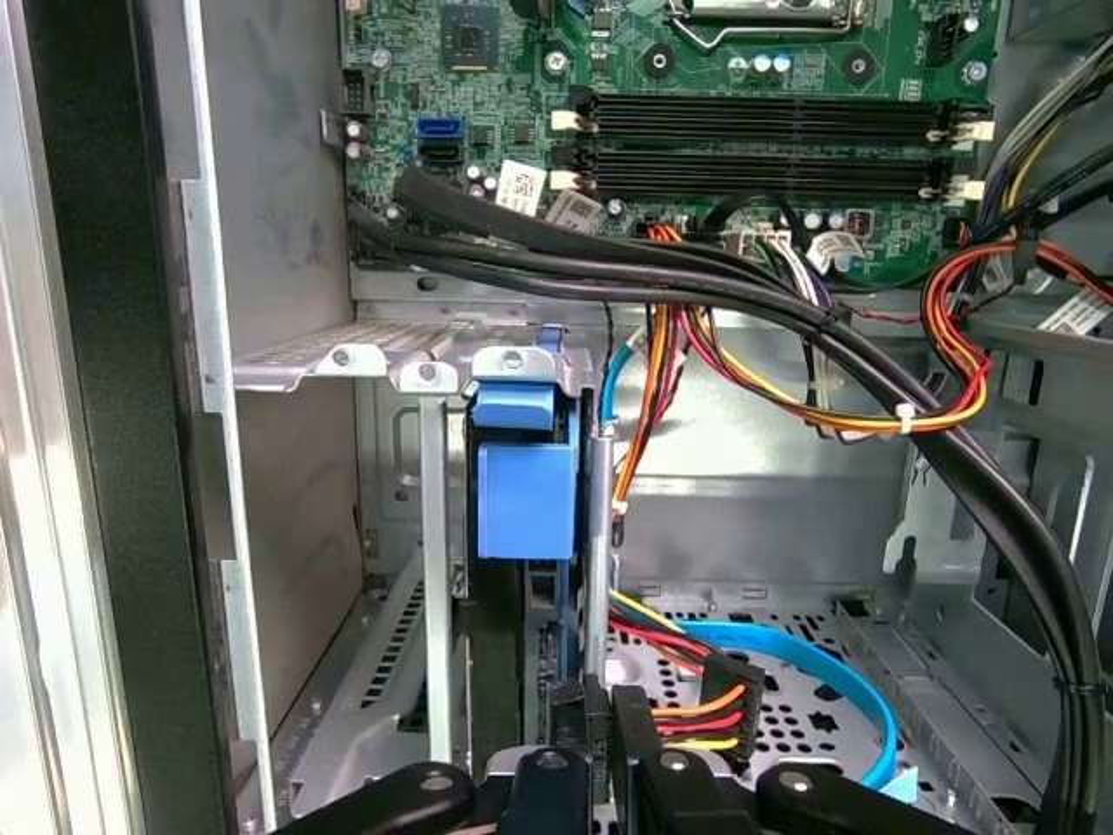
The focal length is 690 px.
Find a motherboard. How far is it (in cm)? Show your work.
Location: (654, 108)
Edge pixels: (350, 143), (978, 143)
Size in pixels = 978 − 350 = 628 px
True size ≈ 23.6 cm
Depth = focal length × true size / size in pixels = 690 × 23.6 / 628 = 25.9 cm
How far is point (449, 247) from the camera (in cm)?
21.6
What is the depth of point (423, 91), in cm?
26.3
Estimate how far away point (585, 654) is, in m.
0.174
